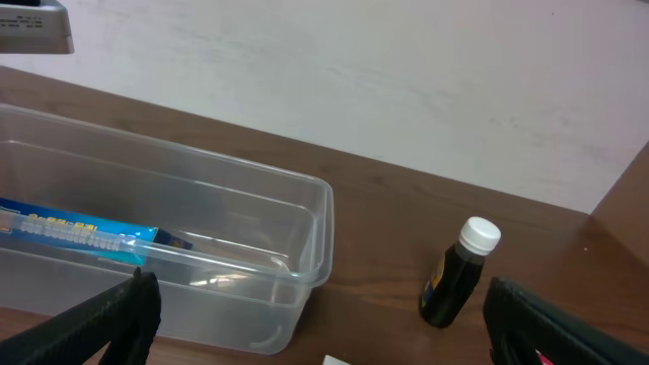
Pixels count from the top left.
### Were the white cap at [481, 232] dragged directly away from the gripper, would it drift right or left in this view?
right

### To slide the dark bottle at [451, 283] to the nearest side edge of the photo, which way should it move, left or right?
right

